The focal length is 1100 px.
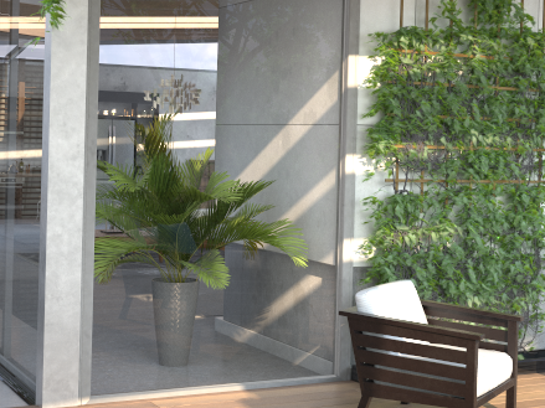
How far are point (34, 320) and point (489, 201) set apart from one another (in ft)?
10.2

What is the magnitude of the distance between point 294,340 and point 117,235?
1.39 m

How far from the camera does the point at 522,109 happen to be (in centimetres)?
757

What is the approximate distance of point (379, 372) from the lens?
19.4ft

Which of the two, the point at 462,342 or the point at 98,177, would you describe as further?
the point at 98,177

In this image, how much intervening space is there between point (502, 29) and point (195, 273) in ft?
8.96

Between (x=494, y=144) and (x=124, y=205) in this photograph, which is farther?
(x=494, y=144)

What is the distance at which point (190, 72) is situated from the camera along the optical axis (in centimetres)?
670

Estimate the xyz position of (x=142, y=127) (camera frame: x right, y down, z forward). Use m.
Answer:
(-0.77, -0.46, 6.59)

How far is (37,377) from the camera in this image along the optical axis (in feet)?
21.2

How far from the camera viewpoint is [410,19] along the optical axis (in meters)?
7.35

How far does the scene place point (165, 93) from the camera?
21.8 feet

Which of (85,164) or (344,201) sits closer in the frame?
(85,164)

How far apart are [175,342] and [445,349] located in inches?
71.6

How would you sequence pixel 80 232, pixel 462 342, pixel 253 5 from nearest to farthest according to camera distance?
pixel 462 342 < pixel 80 232 < pixel 253 5

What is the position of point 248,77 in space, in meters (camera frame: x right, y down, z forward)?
(-0.15, -0.79, 6.87)

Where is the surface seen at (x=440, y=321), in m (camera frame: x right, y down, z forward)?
(1.00, 0.70, 6.54)

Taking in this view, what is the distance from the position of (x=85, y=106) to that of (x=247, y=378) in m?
2.01

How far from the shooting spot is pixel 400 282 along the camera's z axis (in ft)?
21.0

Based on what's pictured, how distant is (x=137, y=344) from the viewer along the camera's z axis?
667 centimetres

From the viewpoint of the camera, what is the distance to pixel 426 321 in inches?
256

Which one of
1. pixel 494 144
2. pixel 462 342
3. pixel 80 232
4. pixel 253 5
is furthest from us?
pixel 494 144

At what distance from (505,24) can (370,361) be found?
8.90ft
